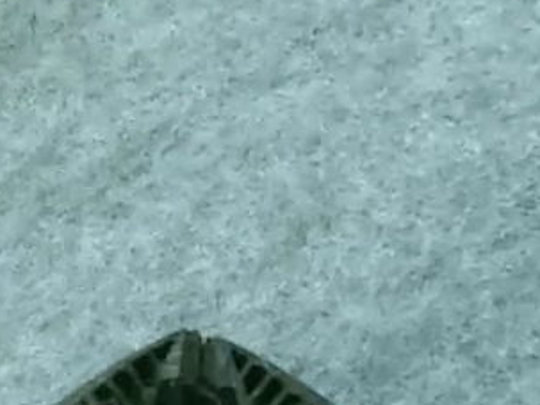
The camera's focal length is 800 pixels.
Report the point-to-point distance between the surface at (x=45, y=81) and the surface at (x=330, y=375). Report lengths in mm. Answer: 110 millimetres.
Report the point-to-point distance between the surface at (x=116, y=116) and the surface at (x=148, y=8). Report lengths in mm. Answer: 34 millimetres.
Report the point-to-point distance between the surface at (x=391, y=72) and the surface at (x=289, y=25). Report lengths in mm. Answer: 30 millimetres.
